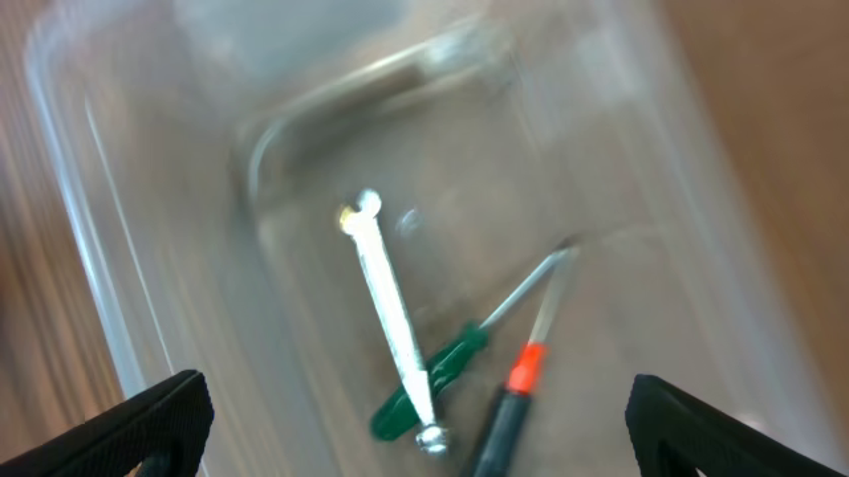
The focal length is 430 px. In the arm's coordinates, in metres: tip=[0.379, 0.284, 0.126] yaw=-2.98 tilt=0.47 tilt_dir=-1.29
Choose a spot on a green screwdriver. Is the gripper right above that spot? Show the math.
Green screwdriver: at (393, 419)
Going straight down, the gripper lands at: (437, 314)
Gap right in the picture ~ -0.022 m
Gap up in the picture ~ -0.055 m
Picture right, in the arm's axes = (cos(yaw), sin(yaw)) = (cos(-2.98), sin(-2.98)) = (-0.987, -0.161)
Picture up, in the arm's axes = (-sin(yaw), cos(yaw)) = (0.161, -0.987)
Move = gap right * picture right + gap up * picture up = -0.022 * (-0.987, -0.161) + (-0.055) * (0.161, -0.987) = (0.013, 0.058) m
New position = tip + move = (0.379, 0.284) + (0.013, 0.058) = (0.392, 0.342) m
Length of the move = sqrt(0.013**2 + 0.058**2) = 0.059 m
Lined up (within 0.02 m)? 0.059 >= 0.02, so no
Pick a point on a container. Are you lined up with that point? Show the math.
Container: at (555, 147)
Going straight down, the gripper lands at: (437, 314)
Gap right in the picture ~ 0.061 m
Gap up in the picture ~ 0.086 m
Picture right, in the arm's axes = (cos(yaw), sin(yaw)) = (cos(-2.98), sin(-2.98)) = (-0.987, -0.161)
Picture up, in the arm's axes = (-sin(yaw), cos(yaw)) = (0.161, -0.987)
Move = gap right * picture right + gap up * picture up = 0.061 * (-0.987, -0.161) + 0.086 * (0.161, -0.987) = (-0.046, -0.095) m
New position = tip + move = (0.379, 0.284) + (-0.046, -0.095) = (0.333, 0.189) m
Length of the move = sqrt((-0.046)**2 + (-0.095)**2) = 0.106 m
Lined up (within 0.02 m)? 0.106 >= 0.02, so no
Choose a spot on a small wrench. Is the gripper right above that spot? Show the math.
Small wrench: at (358, 223)
Going straight down, the gripper lands at: (437, 314)
Gap right in the picture ~ -0.042 m
Gap up in the picture ~ 0.047 m
Picture right, in the arm's axes = (cos(yaw), sin(yaw)) = (cos(-2.98), sin(-2.98)) = (-0.987, -0.161)
Picture up, in the arm's axes = (-sin(yaw), cos(yaw)) = (0.161, -0.987)
Move = gap right * picture right + gap up * picture up = -0.042 * (-0.987, -0.161) + 0.047 * (0.161, -0.987) = (0.049, -0.040) m
New position = tip + move = (0.379, 0.284) + (0.049, -0.040) = (0.428, 0.244) m
Length of the move = sqrt(0.049**2 + (-0.040)**2) = 0.063 m
Lined up (within 0.02 m)? 0.063 >= 0.02, so no
